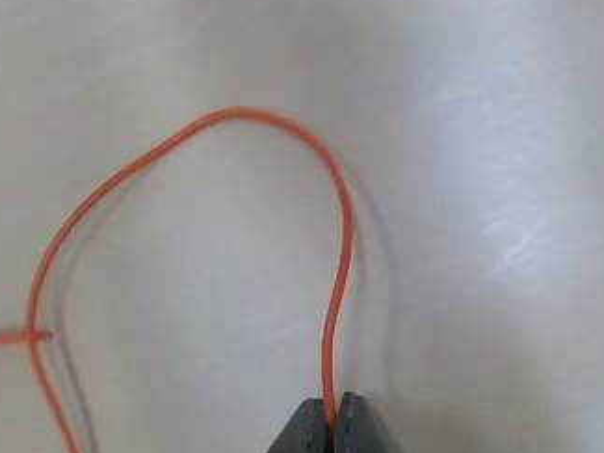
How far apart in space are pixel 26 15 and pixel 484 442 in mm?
143

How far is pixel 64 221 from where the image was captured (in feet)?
0.571

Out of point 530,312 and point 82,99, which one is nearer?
point 530,312

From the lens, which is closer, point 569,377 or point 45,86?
point 569,377

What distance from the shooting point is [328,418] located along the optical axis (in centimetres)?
12.8

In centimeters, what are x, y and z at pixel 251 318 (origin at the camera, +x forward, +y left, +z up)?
(16.0, 1.1, -2.0)

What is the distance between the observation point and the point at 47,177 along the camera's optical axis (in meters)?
0.177

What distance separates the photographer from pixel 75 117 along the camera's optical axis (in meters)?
0.177

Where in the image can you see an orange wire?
[229,117]

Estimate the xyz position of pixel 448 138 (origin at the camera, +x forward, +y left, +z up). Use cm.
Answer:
(15.4, -3.1, 1.8)

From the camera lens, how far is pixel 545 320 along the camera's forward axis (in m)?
0.144

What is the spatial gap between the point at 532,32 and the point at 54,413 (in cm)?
13.4

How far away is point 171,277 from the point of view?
0.166m

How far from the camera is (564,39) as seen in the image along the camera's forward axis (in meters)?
0.151

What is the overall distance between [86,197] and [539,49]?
10.4 cm

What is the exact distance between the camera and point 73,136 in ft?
0.579

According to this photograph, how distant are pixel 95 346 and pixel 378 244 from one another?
6.8 cm
